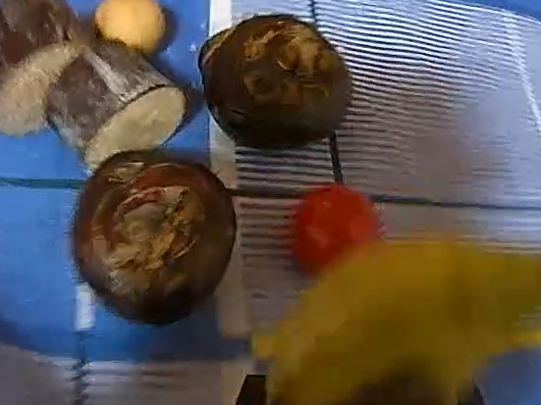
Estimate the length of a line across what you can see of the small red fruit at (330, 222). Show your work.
Physical size: about 2.5 cm
Edges: (289, 247), (369, 200)
Size in the image = sqrt((369 - 289)^2 + (247 - 200)^2) = 93 px
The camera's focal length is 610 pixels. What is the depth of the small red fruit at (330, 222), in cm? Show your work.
Depth = focal length * physical size / size in the image = 610 * 2.5 / 93 = 16.4 cm
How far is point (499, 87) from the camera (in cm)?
23.8
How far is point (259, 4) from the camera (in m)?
0.211
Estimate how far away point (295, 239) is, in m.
0.163
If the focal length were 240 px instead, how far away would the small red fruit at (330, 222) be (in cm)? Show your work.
Depth = focal length * physical size / size in the image = 240 * 2.5 / 93 = 6.5 cm
